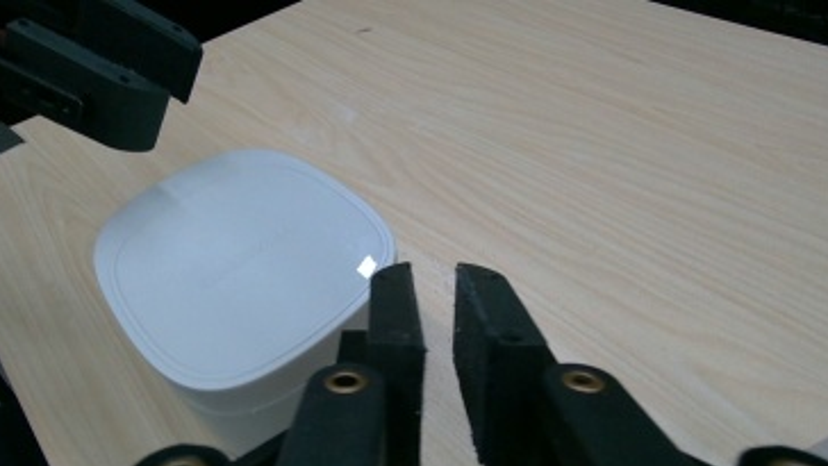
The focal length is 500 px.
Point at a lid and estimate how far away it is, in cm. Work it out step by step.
Pixel: (242, 251)
Edge pixels: (133, 338), (343, 186)
Size in the image = sqrt((343 - 133)^2 + (338 - 186)^2) = 259 px
Physical size ≈ 7.2 cm
Distance from the camera = focal length * physical size / size in the image = 500 * 7.2 / 259 = 13.9 cm
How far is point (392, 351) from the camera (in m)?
0.075
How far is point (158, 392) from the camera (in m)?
0.241
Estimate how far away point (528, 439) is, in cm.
7.9
